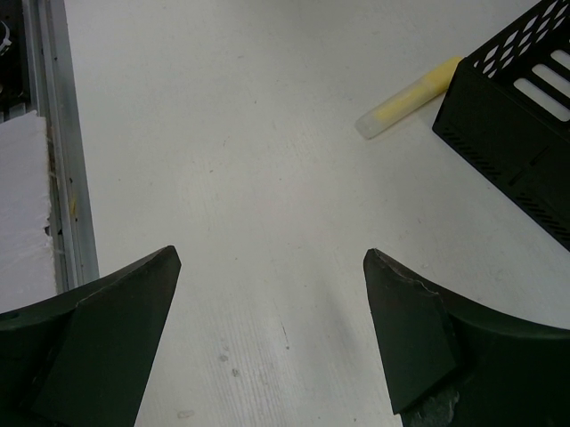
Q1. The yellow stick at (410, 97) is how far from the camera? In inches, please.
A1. 12.8 inches

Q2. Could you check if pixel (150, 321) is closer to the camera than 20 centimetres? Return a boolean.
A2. True

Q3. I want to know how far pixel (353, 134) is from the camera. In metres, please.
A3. 0.340 metres

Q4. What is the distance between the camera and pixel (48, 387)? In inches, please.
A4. 2.7 inches

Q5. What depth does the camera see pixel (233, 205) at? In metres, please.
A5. 0.336 metres

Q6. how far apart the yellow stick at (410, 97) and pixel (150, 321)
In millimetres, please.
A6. 303 millimetres

